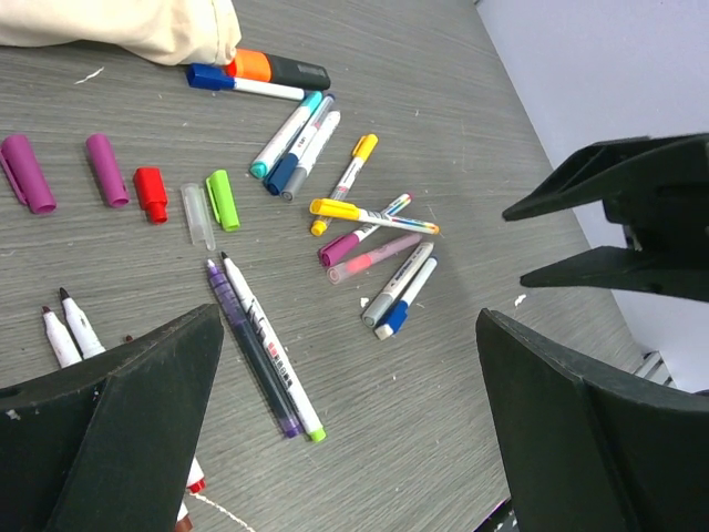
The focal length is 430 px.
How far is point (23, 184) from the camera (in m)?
0.219
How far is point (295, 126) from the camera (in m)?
0.358
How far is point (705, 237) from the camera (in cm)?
24.8
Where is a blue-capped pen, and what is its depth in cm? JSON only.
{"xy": [392, 321], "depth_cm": 33.8}
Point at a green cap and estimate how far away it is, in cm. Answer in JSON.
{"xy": [217, 182], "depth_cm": 29.0}
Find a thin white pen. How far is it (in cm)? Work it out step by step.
Location: (274, 348)
Edge pixels: (225, 253), (320, 440)
Size in pixels = sqrt((320 - 225)^2 + (440 - 253)^2) = 210 px
Physical size: about 13.2 cm
Depth = focal length * physical size / size in pixels = 430 * 13.2 / 210 = 27.0 cm
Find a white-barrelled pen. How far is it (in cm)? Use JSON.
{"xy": [60, 338], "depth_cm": 20.4}
